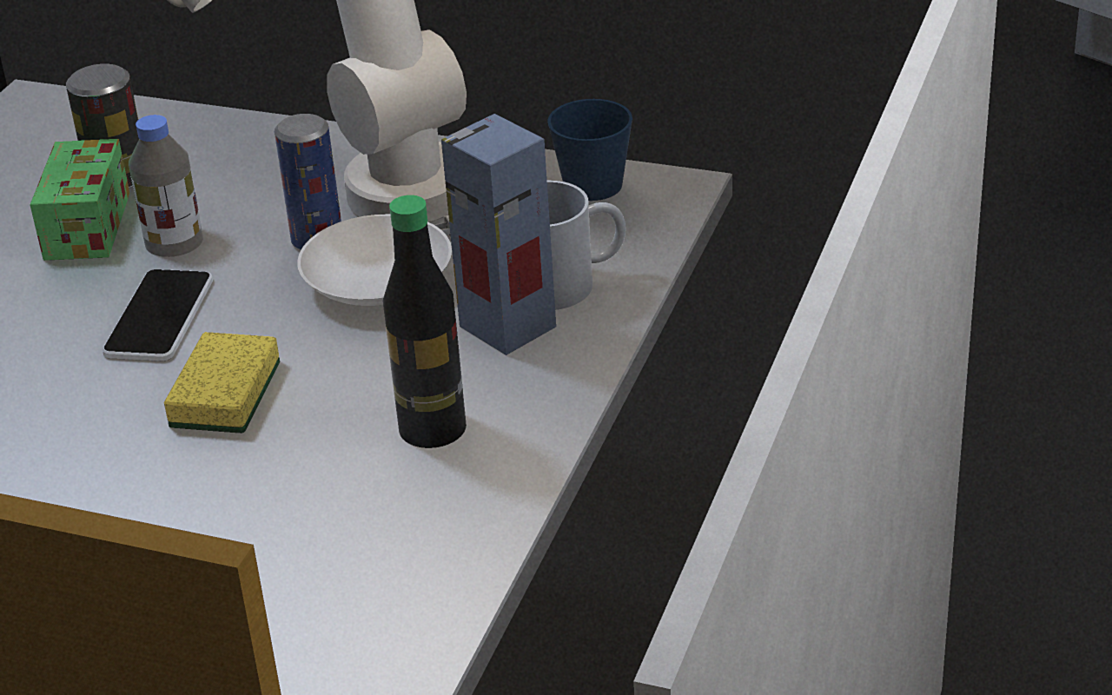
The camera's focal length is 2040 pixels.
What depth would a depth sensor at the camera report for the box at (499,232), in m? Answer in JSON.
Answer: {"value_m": 1.81}
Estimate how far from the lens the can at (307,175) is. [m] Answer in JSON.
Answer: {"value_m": 1.99}
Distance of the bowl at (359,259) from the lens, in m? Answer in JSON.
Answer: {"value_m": 2.02}
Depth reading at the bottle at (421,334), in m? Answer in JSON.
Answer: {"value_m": 1.71}
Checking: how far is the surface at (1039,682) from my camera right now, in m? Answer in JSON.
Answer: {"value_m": 2.46}
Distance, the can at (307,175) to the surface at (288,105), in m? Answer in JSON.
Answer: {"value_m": 1.80}
